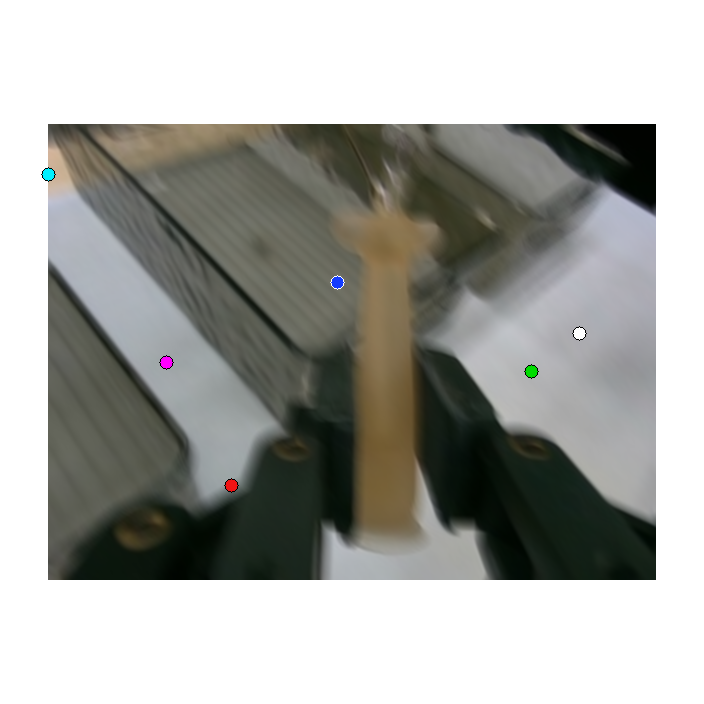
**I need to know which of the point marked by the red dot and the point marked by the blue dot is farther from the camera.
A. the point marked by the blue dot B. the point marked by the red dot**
A.

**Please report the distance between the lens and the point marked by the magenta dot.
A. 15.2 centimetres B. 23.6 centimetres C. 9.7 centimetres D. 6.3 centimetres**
B.

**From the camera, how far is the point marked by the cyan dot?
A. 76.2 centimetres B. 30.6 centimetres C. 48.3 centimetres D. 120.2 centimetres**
B.

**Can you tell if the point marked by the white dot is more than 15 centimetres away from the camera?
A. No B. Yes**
B.

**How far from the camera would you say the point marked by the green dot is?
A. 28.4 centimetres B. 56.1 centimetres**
A.

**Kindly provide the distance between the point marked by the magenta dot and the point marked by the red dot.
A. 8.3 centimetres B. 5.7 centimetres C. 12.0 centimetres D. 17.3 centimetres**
A.

